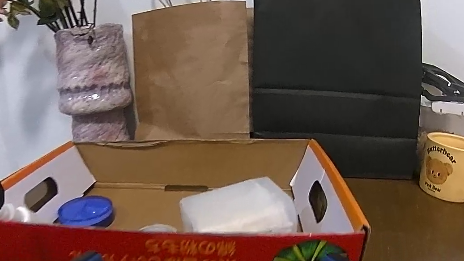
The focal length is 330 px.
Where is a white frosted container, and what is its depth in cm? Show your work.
Location: (239, 206)
Opposite edges: (180, 205), (294, 205)
Apparent span = 294 - 180 = 114 px
Actual span ≈ 9.4 cm
Depth = focal length * actual span / apparent span = 330 * 9.4 / 114 = 27.2 cm
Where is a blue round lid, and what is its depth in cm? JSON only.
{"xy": [87, 210], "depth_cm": 35.5}
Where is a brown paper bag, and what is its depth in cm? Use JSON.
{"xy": [190, 71], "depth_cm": 51.1}
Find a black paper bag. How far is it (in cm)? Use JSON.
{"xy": [336, 63], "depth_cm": 42.6}
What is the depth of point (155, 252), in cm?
21.5
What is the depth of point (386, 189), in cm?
42.2
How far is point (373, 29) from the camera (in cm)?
39.6
